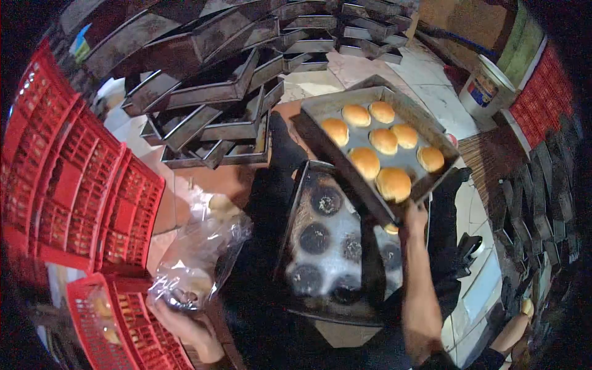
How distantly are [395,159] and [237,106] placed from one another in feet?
1.651

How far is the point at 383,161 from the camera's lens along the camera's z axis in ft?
1.688

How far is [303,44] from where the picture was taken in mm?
701

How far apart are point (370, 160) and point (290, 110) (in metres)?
0.404

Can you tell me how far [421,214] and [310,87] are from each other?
0.717 m

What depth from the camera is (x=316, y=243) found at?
0.511 meters

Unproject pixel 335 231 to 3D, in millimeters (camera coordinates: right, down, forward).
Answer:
(112, 123, 519)

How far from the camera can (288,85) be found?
0.786 m

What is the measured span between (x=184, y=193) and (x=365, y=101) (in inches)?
28.42

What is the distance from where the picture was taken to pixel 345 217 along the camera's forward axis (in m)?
0.534

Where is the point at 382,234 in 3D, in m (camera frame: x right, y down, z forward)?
(0.258, 0.138, 0.517)

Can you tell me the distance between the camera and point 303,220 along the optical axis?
1.737 feet

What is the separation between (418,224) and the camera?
309mm

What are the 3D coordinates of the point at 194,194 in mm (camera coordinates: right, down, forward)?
(-337, 21, 579)

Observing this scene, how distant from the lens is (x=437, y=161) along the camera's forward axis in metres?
0.494

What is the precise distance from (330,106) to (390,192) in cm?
33.7

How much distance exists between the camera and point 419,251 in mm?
289

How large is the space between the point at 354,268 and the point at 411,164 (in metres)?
0.358
